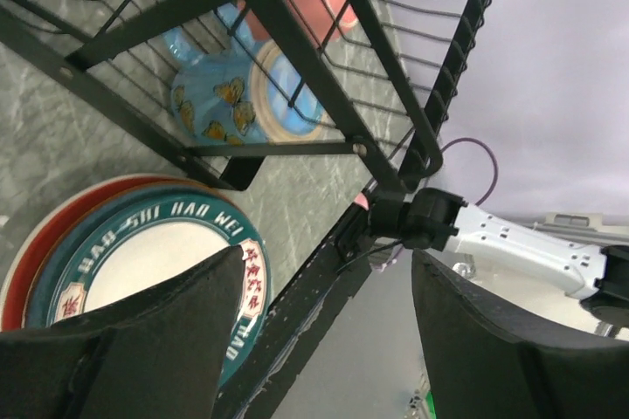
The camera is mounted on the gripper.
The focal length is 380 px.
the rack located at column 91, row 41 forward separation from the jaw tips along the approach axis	12.7 cm.
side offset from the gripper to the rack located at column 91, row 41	Left by 13.7 cm.
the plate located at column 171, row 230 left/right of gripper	Left.
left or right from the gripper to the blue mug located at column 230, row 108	Left.
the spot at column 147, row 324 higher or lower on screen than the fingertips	Lower.
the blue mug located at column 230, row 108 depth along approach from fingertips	15.9 cm.
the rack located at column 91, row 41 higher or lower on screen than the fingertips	Higher.
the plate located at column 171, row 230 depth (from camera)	33.6 cm.
